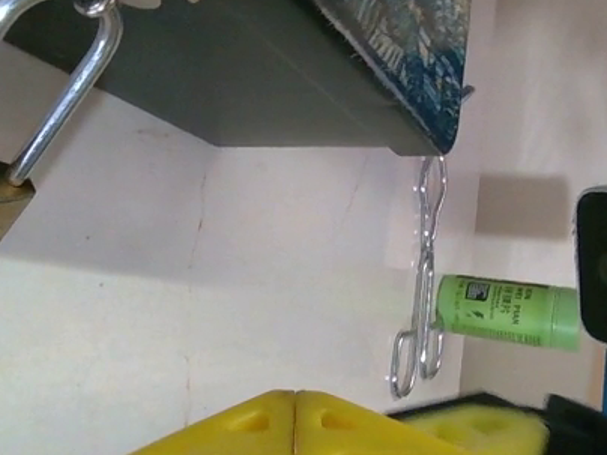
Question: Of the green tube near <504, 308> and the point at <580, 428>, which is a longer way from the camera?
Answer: the green tube near <504, 308>

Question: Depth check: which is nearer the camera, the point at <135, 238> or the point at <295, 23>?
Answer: the point at <295, 23>

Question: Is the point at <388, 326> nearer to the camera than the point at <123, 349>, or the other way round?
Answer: the point at <123, 349>

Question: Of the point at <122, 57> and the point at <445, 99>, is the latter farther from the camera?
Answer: yes

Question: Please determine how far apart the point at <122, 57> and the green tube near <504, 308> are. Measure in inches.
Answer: 15.9 in

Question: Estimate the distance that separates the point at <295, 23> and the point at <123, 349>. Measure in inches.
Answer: 4.8 in

